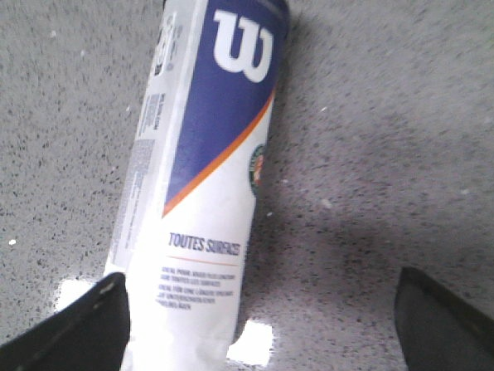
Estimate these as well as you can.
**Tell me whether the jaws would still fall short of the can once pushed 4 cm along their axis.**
yes

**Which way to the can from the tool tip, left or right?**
left

